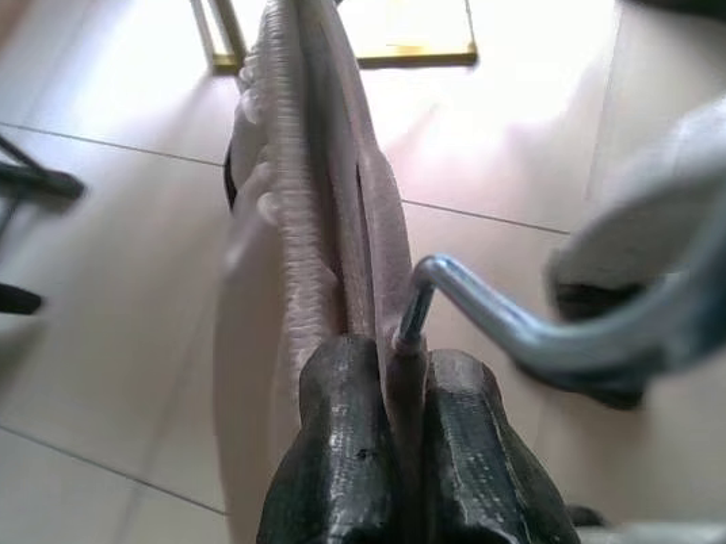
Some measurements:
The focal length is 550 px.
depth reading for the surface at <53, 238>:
101 centimetres
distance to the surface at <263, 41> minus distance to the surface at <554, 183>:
-75 centimetres
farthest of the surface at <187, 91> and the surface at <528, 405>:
the surface at <187, 91>
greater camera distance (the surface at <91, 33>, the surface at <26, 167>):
the surface at <91, 33>
